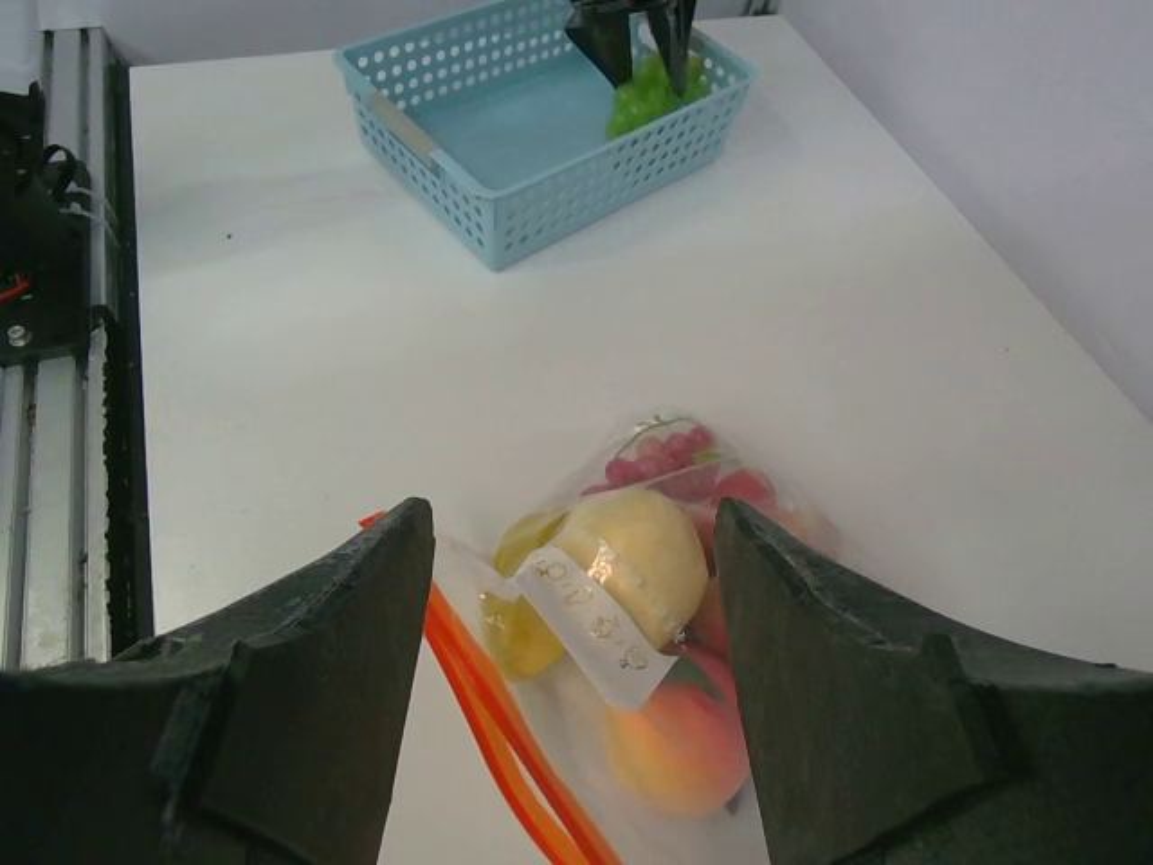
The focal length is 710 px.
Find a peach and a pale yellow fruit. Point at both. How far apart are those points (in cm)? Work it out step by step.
Peach: at (674, 752), depth ≈ 31.2 cm
Pale yellow fruit: at (635, 541), depth ≈ 32.1 cm
Gap across the image ≈ 9.4 cm
Depth gap = 32.1 − 31.2 = 0.9 cm
Distance = √(gap across the image² + depth gap²) = √(9.4² + 0.9²) = 9.4 cm
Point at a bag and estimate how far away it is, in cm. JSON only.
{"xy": [579, 644], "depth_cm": 29.3}
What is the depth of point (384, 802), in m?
0.11
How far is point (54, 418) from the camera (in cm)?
44.0
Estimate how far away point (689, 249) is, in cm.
58.7
